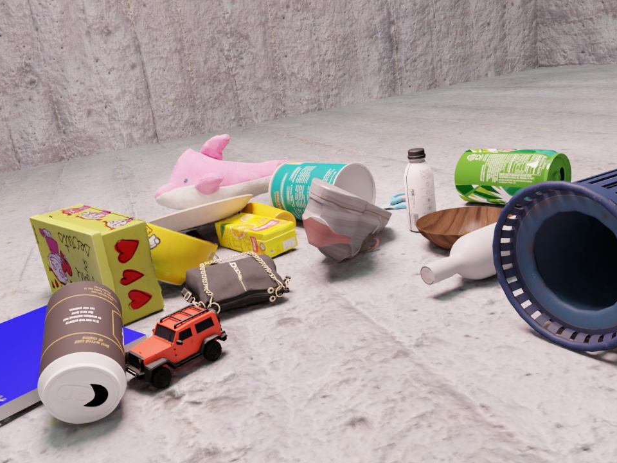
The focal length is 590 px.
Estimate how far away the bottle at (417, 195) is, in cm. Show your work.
Endpoints: (410, 148), (417, 232)
Real span ≈ 11.8 cm
Span in the image = sqrt((417 - 410)^2 + (232 - 148)^2) = 84 px
Depth = focal length * real span / span in the image = 590 * 11.8 / 84 = 82.9 cm
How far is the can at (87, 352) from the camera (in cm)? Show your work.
Endpoints: (93, 281), (77, 423)
Real span ≈ 13.0 cm
Span in the image = sqrt((93 - 77)^2 + (423 - 281)^2) = 143 px
Depth = focal length * real span / span in the image = 590 * 13.0 / 143 = 53.6 cm
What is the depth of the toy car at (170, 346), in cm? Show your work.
Endpoints: (127, 372), (219, 322)
Real span ≈ 10.0 cm
Span in the image = sqrt((219 - 127)^2 + (372 - 322)^2) = 105 px
Depth = focal length * real span / span in the image = 590 * 10.0 / 105 = 56.2 cm
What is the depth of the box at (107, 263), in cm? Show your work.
Endpoints: (94, 207), (124, 324)
Real span ≈ 15.6 cm
Span in the image = sqrt((124 - 94)^2 + (324 - 207)^2) = 121 px
Depth = focal length * real span / span in the image = 590 * 15.6 / 121 = 76.1 cm
